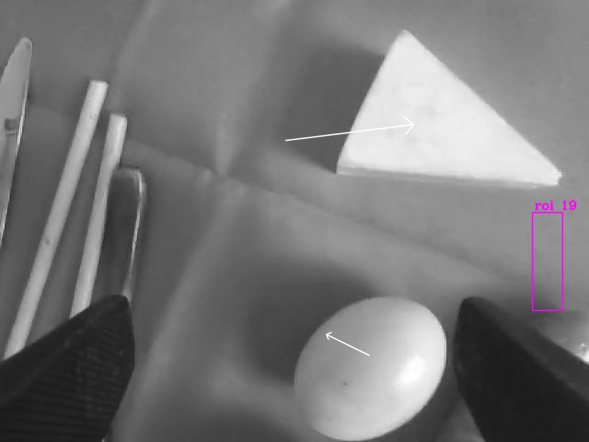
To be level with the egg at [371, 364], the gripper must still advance 1.5 centimeters.
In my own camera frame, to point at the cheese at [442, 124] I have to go up.
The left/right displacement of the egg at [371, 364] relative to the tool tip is 2.3 centimeters right.
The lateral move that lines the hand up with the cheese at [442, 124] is 4.6 centimeters right.
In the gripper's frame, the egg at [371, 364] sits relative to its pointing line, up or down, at 2.4 centimeters down.
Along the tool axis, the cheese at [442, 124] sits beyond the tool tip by 4.2 centimeters.
